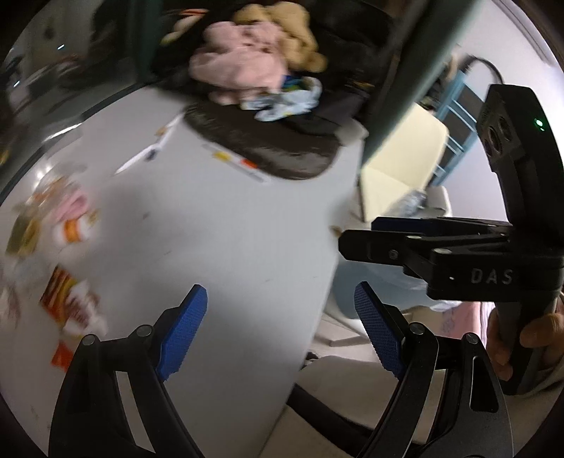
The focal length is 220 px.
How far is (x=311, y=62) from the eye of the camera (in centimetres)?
45.5

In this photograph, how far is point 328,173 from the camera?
52.0 cm

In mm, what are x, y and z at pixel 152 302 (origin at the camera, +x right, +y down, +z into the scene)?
(-184, 106, 260)

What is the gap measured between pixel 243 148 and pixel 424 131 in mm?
827

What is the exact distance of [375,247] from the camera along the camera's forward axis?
4.33 inches

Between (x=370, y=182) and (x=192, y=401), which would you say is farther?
(x=370, y=182)

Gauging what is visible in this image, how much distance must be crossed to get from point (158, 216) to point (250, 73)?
376 mm

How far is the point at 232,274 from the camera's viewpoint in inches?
12.65

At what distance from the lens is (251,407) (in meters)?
0.222

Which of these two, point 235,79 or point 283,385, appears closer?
point 283,385

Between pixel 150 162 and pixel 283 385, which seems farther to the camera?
pixel 150 162

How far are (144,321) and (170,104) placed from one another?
0.586m

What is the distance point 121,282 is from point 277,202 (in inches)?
12.48

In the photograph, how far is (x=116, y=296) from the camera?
243 millimetres

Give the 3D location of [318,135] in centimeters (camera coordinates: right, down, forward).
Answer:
(9.8, -24.2, 52.1)

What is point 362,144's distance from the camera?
686 mm

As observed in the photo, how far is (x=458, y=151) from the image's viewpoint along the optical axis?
1140 mm
